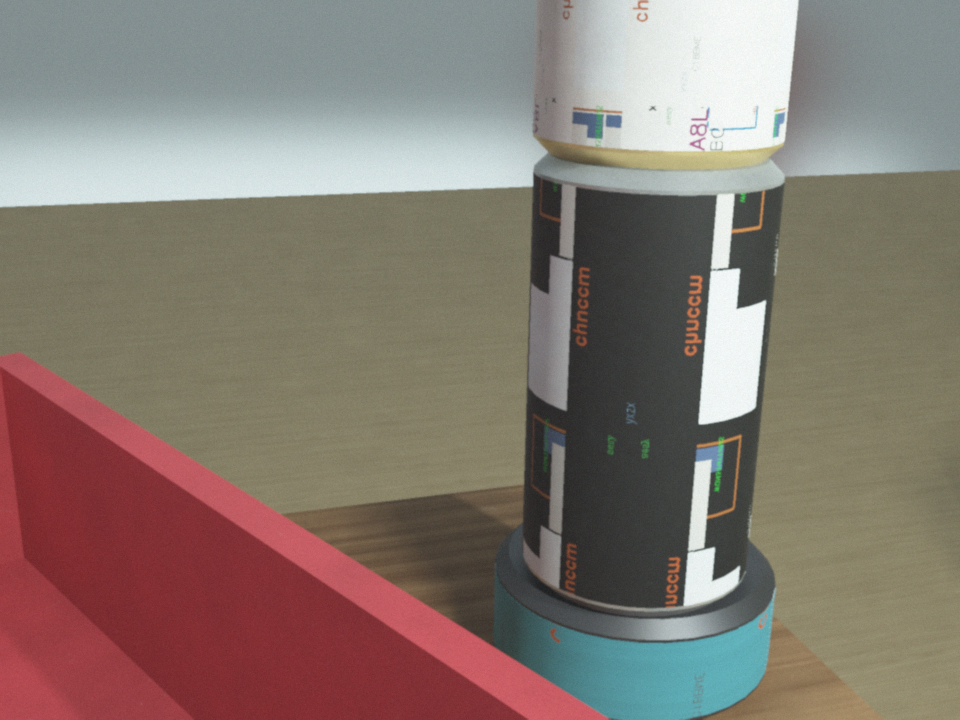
Q: Which one is more distant from the lens: the can located at (646, 379) or the point at (349, 361)?
A: The point at (349, 361)
Q: Which one is more distant from the lens: the point at (491, 715) or the point at (114, 475)?
A: The point at (114, 475)
Q: Which one is more distant from the lens: the point at (738, 655) or the point at (516, 403)?
A: The point at (516, 403)
Q: Which one is more distant from the lens: the point at (569, 567) or the point at (758, 538)?
A: The point at (758, 538)
Q: How far would I have to move to get from the can located at (646, 379) to the point at (569, 567) in a straight line?
A: 2.4 inches
